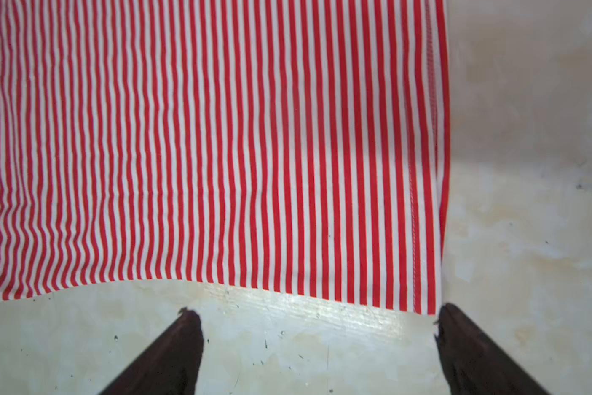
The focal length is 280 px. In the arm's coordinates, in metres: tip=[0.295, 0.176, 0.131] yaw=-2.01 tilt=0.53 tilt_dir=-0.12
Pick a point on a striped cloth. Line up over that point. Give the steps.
Striped cloth: pixel (188, 82)
Where the gripper would land: (352, 243)
Error right in the picture ≈ -0.138 m
Error up in the picture ≈ 0.121 m
Picture right, in the arm's axes = (cos(yaw), sin(yaw)) = (cos(-2.01), sin(-2.01)) = (-0.425, -0.905)
Picture up, in the arm's axes = (-sin(yaw), cos(yaw)) = (0.905, -0.425)
Move = error right × picture right + error up × picture up = -0.138 × (-0.425, -0.905) + 0.121 × (0.905, -0.425) = (0.168, 0.073) m
Goal = tip + move = (0.295, 0.176) + (0.168, 0.073) = (0.463, 0.249) m
Distance to move = √(0.168² + 0.073²) = 0.183 m
Lined up to begin with (within 0.02 m)? 0.183 ≥ 0.02, so no
